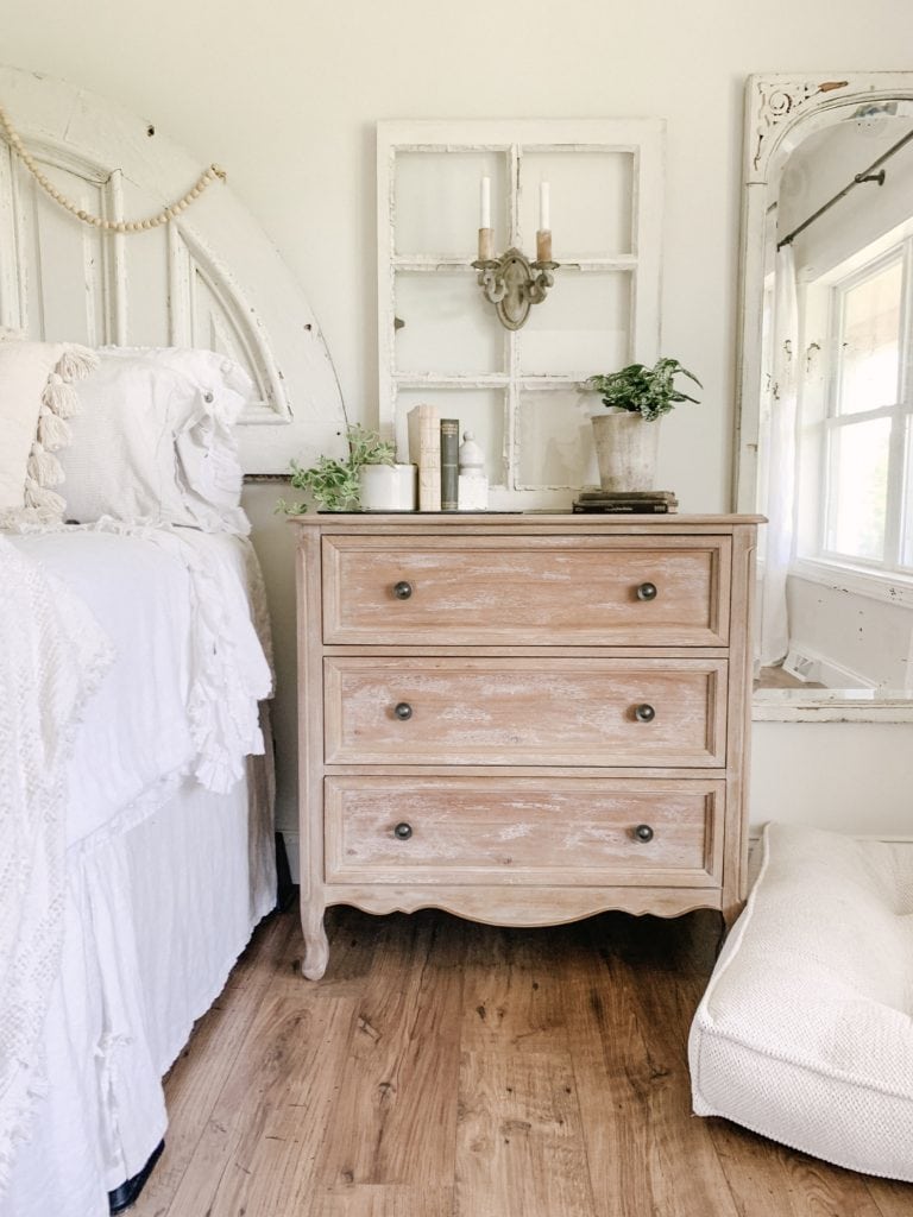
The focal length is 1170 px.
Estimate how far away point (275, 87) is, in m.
2.55
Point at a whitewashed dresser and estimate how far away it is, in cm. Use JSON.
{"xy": [521, 713], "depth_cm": 215.7}
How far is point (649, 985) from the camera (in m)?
2.23
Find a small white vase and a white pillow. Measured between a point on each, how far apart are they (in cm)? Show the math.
Small white vase: pixel (625, 451), depth ≈ 242.5 cm
White pillow: pixel (158, 440), depth ≈ 220.2 cm
Gap across the image ≈ 91.1 cm
Depth gap = 242.5 - 220.2 = 22.3 cm
Total distance = √(gap across the image² + depth gap²) = √(91.1² + 22.3²) = 93.8 cm
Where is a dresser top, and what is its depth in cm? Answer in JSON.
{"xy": [518, 522], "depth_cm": 210.5}
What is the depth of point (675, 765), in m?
2.14
